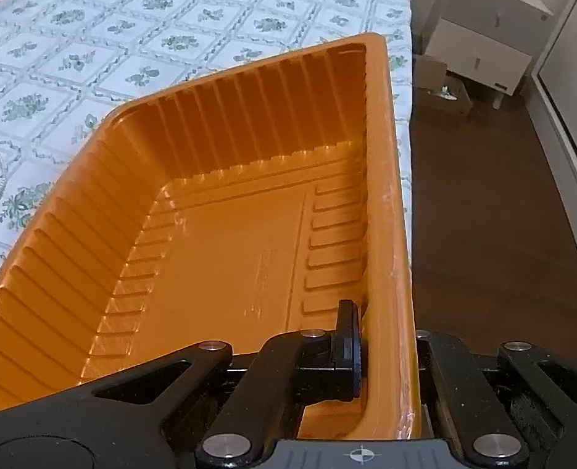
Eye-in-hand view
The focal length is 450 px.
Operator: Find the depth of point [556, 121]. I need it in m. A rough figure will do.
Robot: 1.47 metres
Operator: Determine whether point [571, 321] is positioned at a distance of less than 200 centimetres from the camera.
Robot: Yes
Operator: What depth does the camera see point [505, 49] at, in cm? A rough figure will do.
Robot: 147 centimetres
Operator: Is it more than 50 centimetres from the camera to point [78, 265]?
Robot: No
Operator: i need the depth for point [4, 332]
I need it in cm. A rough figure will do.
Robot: 17 centimetres
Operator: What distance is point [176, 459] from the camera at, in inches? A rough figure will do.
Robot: 2 inches
